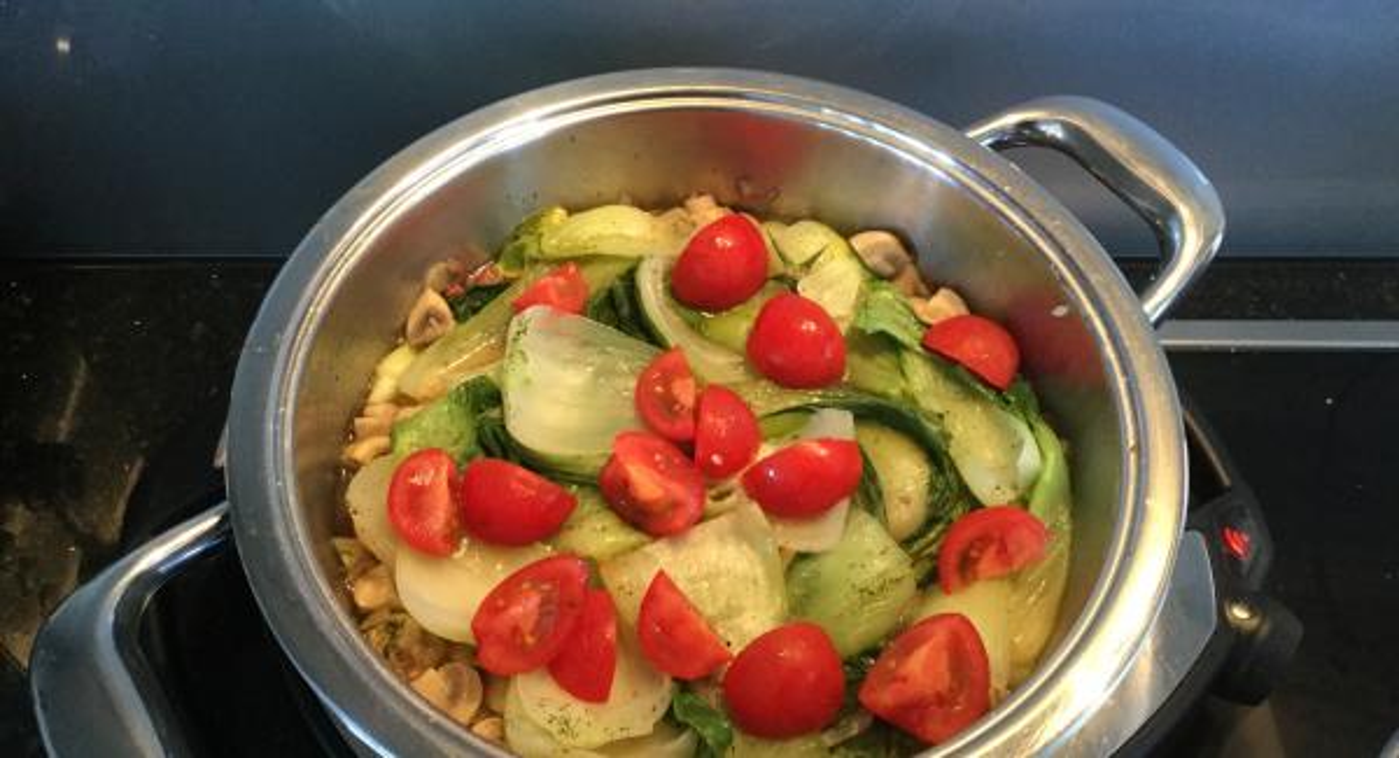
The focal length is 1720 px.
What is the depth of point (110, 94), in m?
0.624
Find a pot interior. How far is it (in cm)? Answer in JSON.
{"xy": [751, 183], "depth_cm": 59.5}
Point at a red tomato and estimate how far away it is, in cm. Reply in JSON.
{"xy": [931, 679], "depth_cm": 47.3}
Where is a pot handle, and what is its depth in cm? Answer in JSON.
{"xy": [1125, 178], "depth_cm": 54.0}
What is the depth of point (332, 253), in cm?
52.5
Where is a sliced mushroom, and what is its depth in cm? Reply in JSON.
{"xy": [404, 642], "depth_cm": 49.4}
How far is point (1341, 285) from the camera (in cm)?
68.9
